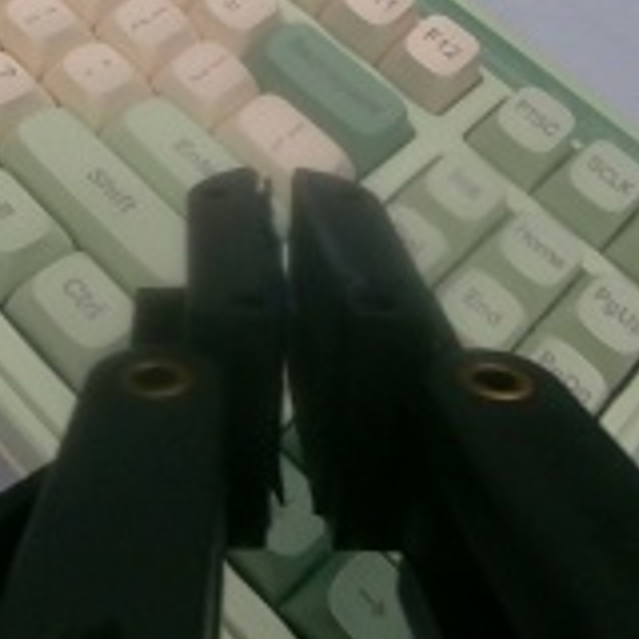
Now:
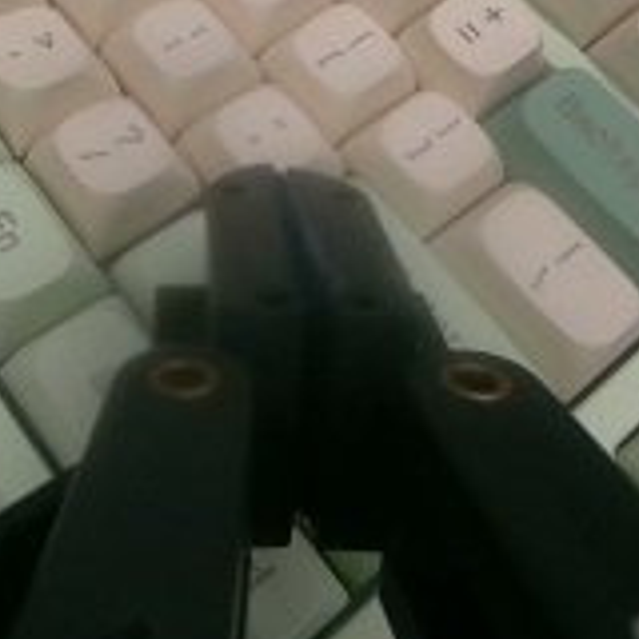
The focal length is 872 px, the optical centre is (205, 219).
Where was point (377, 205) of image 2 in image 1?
[172, 109]
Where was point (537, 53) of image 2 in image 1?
[276, 15]
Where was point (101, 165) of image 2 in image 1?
out of view
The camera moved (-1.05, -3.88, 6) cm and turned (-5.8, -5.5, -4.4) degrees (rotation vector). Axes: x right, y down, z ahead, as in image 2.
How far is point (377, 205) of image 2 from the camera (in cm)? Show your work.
Same point in image 1: (172, 109)
Lens distortion: small
Corrected for the turn = (172, 109) rotated by (5.8, 5.5, 4.4) degrees = (268, 19)
Disparity in y = 19 - 205 = -186 px
Pixels from centre = 19 - 219 = -200 px
Depth = (focal length * move down - pixels from centre * move ahead) / disparity = (872 * (-3.88) - (-200) * 6) / (-186) = (-3383.36 - (-1200)) / (-186) = -2183.36 / (-186) = 11.7 cm
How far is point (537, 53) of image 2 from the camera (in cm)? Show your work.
Same point in image 1: (276, 15)
Lens distortion: small
Corrected for the turn = (276, 15) rotated by (5.8, 5.5, 4.4) degrees = (384, -74)
Disparity in x = 384 - 537 = -153 px
Pixels from centre = 384 - 205 = 179 px
Depth = (focal length * move right - pixels from centre * move ahead) / disparity = (872 * (-1.05) - 179 * 6) / (-153) = (-915.6 - 1074) / (-153) = -1989.6 / (-153) = 13.0 cm
